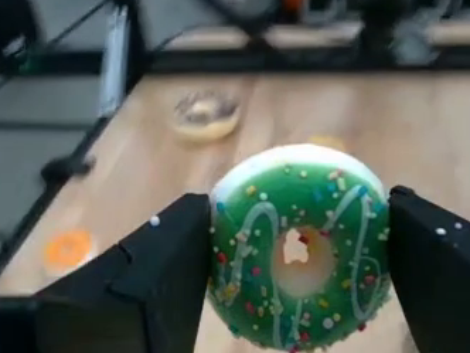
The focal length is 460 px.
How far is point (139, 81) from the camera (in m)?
0.715
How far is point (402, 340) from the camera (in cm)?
32.4
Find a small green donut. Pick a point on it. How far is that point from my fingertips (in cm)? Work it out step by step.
Where the fingertips would meet: pixel (297, 204), depth ≈ 10.9 cm
Small green donut: pixel (302, 193), depth ≈ 9.1 cm
Forward = object depth − fingertip depth = 9.1 − 10.9 = -1.8 cm
Right of the fingertips ≈ -0.1 cm
Down from the fingertips ≈ -0.5 cm
Distance = √(forward² + right² + down²) = √((-1.8)² + (-0.1)² + (-0.5)²) = 1.9 cm
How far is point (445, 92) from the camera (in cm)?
60.1
